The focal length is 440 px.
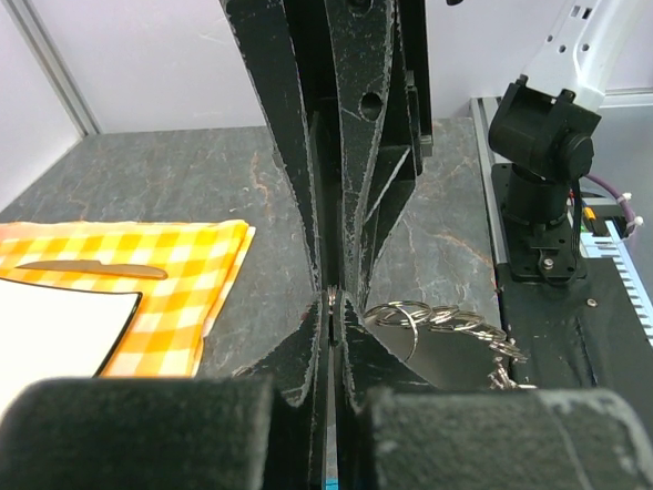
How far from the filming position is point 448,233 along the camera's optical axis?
48.9cm

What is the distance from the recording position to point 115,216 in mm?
609

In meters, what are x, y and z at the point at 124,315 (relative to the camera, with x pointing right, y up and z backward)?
(-0.202, -0.071, -0.439)

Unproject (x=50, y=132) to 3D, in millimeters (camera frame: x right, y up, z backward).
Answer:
(-496, 202, -788)

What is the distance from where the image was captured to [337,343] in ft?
0.335

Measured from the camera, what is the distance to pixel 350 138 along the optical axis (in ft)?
0.491

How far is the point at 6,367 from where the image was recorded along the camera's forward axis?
41.6 cm

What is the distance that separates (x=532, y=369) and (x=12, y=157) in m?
0.814

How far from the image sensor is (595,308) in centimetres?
38.4

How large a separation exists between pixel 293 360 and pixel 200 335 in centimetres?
35.2

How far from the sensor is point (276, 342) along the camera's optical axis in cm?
41.4

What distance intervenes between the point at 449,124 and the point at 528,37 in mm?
172

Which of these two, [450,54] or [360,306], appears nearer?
[360,306]

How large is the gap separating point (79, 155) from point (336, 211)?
75.4 centimetres

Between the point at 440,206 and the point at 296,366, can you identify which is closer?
the point at 296,366

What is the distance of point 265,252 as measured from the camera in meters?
0.510
